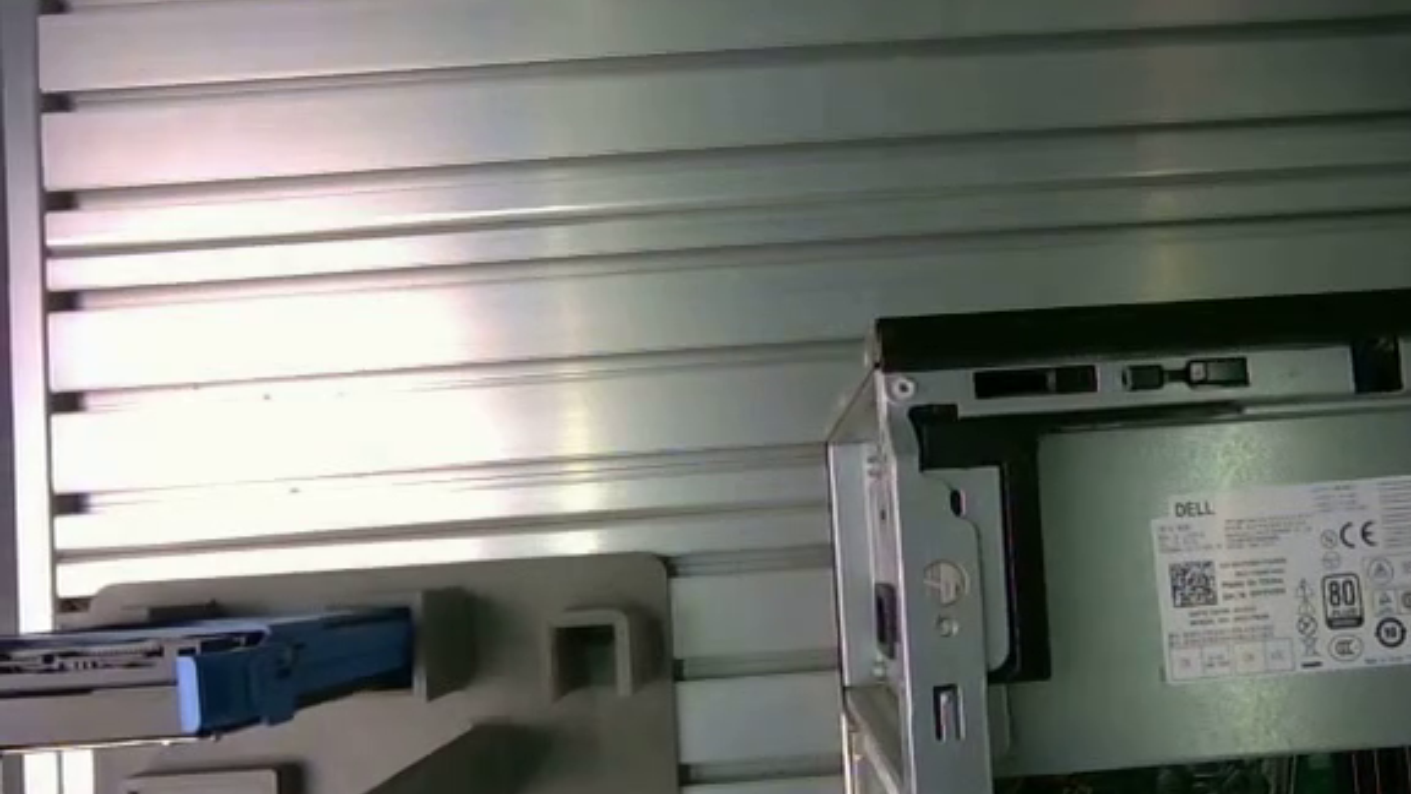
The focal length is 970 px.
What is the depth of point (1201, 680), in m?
0.22
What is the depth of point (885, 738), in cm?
26.6
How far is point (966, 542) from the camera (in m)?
0.20
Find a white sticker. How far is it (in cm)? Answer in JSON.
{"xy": [1331, 577], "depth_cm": 21.8}
